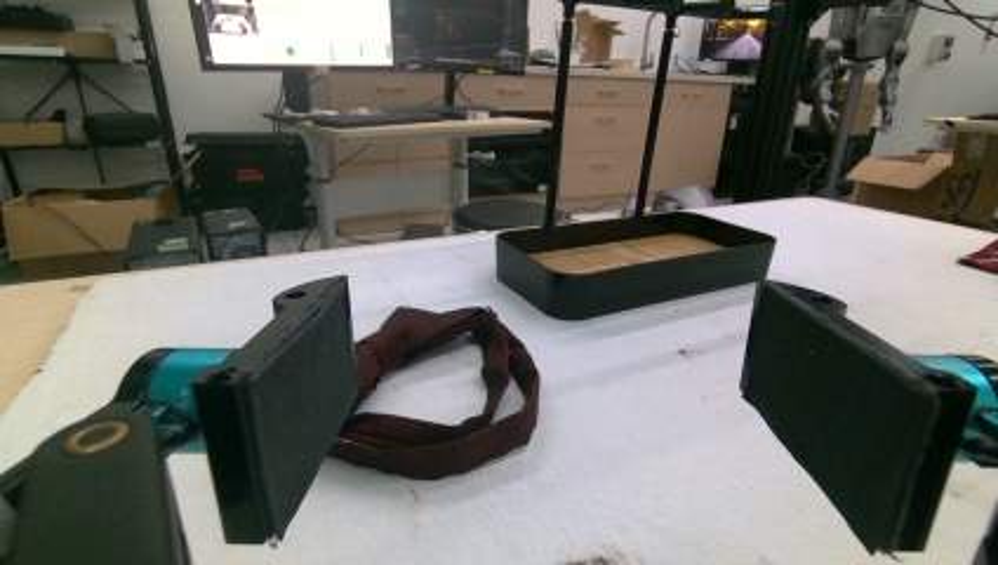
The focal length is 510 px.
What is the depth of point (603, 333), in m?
0.297
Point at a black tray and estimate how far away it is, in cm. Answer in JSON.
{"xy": [573, 297], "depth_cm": 30.5}
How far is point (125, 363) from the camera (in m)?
0.255
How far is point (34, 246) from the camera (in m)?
1.936
